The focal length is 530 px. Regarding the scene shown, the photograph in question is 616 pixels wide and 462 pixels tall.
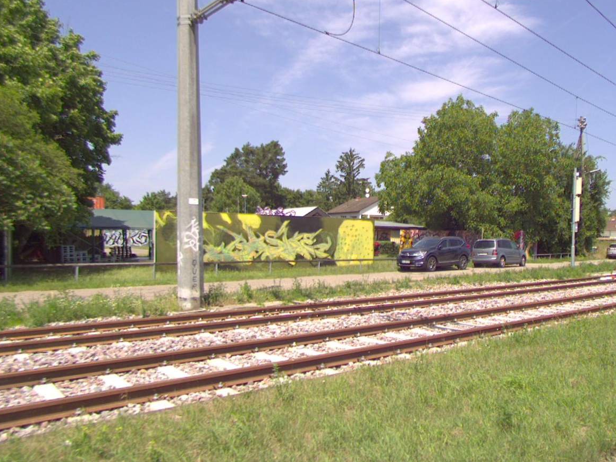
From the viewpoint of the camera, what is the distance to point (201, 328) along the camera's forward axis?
885 centimetres

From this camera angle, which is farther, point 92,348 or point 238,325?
point 238,325

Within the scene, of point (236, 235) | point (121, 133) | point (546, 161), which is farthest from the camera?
point (546, 161)

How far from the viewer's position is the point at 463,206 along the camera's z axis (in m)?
40.1

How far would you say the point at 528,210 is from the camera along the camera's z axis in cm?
4141

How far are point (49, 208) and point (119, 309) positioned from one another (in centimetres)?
883

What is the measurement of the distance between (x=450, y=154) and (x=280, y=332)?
3550 centimetres

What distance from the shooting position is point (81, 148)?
30.1 meters

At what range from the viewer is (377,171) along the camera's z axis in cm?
4945

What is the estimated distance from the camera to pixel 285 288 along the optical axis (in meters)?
15.9

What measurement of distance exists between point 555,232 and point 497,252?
1774 cm

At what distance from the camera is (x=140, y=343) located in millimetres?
7773

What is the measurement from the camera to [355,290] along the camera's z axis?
13.9 m

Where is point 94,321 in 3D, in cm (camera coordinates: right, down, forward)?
(-386, 159, 996)

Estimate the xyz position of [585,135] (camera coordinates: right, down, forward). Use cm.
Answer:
(2379, -791, 4361)

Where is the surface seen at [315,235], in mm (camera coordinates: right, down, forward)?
(534, 309, 32904)

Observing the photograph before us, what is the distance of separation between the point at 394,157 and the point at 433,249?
24225 mm

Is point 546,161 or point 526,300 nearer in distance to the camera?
point 526,300

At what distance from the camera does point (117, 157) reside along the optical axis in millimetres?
31899

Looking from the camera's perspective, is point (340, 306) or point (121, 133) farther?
point (121, 133)

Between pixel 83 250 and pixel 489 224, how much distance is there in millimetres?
30656

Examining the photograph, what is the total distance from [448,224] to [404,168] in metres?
6.67

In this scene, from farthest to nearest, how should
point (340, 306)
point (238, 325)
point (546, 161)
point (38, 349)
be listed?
1. point (546, 161)
2. point (340, 306)
3. point (238, 325)
4. point (38, 349)
